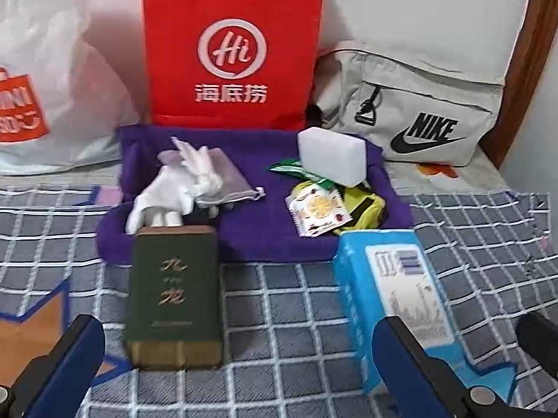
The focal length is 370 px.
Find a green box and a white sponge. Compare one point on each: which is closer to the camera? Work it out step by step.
Green box: at (173, 295), depth ≈ 29.0 cm
White sponge: at (331, 154), depth ≈ 40.1 cm
Compare the depths: 29.0 < 40.1
Closer: green box
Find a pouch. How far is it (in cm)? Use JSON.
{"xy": [227, 181], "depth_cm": 44.2}
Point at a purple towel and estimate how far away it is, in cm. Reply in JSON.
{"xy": [254, 235], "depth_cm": 38.0}
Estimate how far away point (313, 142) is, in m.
0.415
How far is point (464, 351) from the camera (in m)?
0.325
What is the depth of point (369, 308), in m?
0.299
